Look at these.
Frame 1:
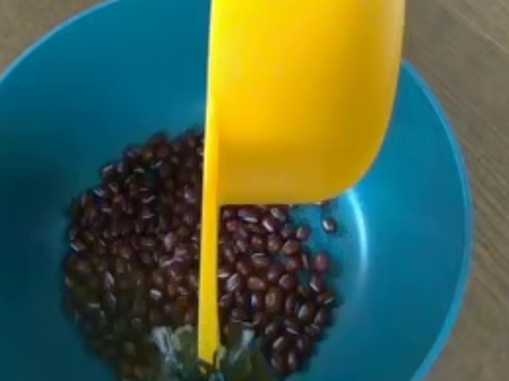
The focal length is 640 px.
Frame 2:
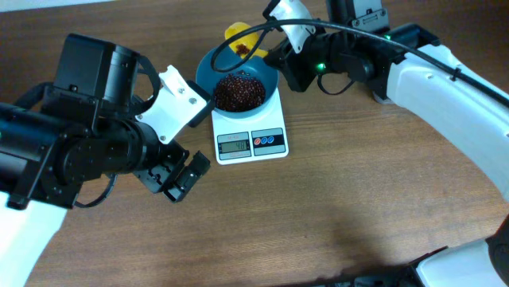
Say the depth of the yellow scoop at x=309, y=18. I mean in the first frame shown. Approx. 9.9 cm.
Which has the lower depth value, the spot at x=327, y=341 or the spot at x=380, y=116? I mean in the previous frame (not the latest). The spot at x=380, y=116.
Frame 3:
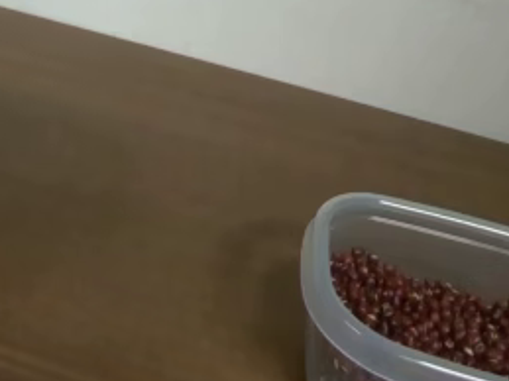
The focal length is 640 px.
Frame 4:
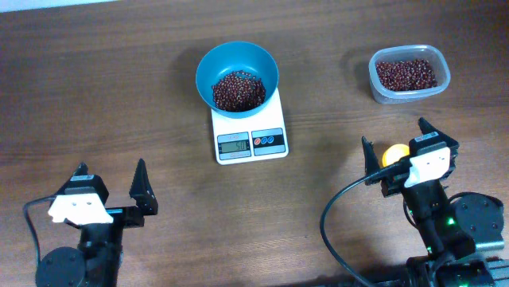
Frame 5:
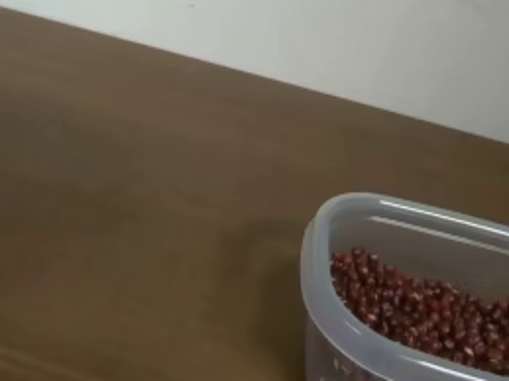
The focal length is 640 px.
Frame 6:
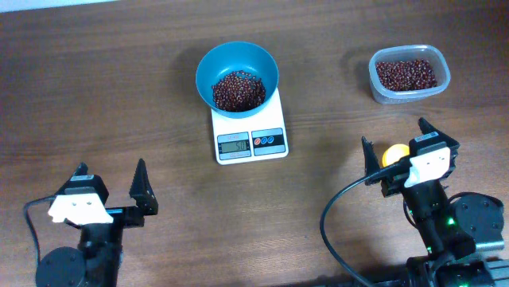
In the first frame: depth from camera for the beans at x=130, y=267 Approx. 25.3 cm.
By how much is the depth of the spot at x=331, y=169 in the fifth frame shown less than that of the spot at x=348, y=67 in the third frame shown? 10.3 cm.
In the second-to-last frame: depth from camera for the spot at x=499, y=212 Approx. 52.2 cm.
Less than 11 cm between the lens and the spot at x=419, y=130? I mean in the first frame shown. No.
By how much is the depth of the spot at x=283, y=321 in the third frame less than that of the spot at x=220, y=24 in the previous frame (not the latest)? 24.3 cm.
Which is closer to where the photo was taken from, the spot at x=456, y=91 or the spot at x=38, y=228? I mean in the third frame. The spot at x=38, y=228.
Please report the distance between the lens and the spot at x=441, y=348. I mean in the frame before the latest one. Approx. 31.6 cm.
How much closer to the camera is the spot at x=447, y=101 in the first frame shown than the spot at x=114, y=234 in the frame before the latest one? 5.1 cm.
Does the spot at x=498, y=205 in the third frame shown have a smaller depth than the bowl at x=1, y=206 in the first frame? No.
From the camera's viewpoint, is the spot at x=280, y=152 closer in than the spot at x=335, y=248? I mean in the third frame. No.
